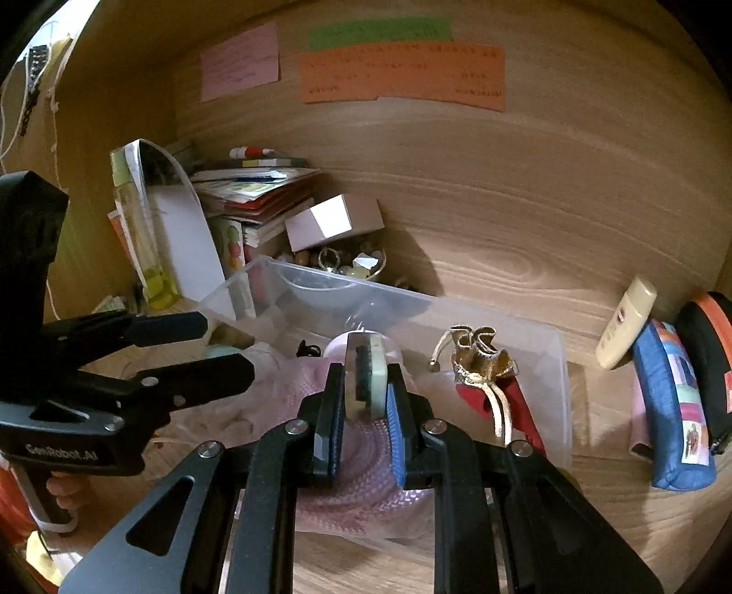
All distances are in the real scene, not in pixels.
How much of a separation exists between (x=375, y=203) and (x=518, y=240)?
0.152 meters

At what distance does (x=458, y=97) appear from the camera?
0.622 feet

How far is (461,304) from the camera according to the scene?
0.623ft

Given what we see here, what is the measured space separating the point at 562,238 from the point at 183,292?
0.455 metres

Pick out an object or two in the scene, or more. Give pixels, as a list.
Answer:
- pink knitted cloth (357, 457)
- wooden desk (610, 472)
- clear plastic bin (526, 338)
- cream tube (627, 329)
- blue patchwork pouch (673, 411)

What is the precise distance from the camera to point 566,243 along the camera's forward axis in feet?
0.719

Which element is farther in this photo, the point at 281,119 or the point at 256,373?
the point at 281,119

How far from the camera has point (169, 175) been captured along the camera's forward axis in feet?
0.680

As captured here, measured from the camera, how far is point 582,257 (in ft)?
0.710

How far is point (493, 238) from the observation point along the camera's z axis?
0.255 m

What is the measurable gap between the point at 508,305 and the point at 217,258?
308mm

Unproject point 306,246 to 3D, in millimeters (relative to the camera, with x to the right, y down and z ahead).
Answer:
(-53, -54, 263)

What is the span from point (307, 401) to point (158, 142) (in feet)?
1.544

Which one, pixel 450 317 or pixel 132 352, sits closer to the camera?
pixel 450 317

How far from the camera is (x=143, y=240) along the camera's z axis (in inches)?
10.36

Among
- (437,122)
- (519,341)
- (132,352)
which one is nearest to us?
(519,341)

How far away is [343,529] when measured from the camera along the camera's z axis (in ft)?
0.247

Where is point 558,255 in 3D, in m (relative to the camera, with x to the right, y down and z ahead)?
(0.196, -0.049, 0.229)
